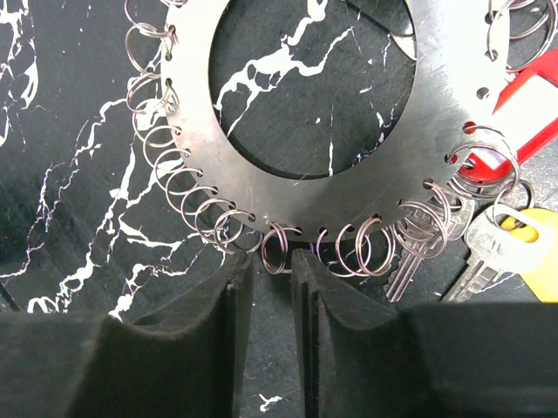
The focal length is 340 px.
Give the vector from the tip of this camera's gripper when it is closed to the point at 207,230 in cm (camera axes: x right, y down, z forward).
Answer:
(-2.8, -0.8, 2.4)

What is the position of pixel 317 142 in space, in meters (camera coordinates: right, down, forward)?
(0.016, -0.029, 0.145)

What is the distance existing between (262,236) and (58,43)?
0.513ft

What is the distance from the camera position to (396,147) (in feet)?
0.428

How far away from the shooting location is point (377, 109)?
0.439ft

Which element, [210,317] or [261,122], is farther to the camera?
[261,122]

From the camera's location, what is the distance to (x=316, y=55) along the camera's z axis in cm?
13.8

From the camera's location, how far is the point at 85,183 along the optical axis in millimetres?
198

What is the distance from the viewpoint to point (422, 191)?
0.131 metres

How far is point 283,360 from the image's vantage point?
0.170 meters

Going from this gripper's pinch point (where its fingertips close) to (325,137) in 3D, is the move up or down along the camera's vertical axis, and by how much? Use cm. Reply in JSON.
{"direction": "up", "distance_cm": 4.8}

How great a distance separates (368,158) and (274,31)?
67 mm

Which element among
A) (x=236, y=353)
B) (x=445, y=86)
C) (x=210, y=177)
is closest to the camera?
(x=236, y=353)

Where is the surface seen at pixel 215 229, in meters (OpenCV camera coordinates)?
(-0.031, 0.008, 0.169)

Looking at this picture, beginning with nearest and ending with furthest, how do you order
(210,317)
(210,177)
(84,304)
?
(210,317), (210,177), (84,304)

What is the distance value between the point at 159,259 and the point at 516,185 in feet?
0.551

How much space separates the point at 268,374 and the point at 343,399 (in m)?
0.121

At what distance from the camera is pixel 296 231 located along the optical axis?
0.150m

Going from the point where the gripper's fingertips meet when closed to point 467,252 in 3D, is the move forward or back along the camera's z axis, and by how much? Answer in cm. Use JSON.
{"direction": "back", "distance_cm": 1.8}

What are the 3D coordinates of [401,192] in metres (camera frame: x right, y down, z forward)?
(0.047, -0.008, 0.133)

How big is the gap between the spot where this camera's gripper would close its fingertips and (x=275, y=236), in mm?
12

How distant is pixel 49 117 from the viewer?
200 mm

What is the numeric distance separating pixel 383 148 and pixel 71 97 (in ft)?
0.565

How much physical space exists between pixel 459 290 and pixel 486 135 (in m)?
0.060

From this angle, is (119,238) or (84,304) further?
(84,304)

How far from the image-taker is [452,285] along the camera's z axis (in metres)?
0.136

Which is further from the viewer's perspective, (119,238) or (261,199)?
(119,238)
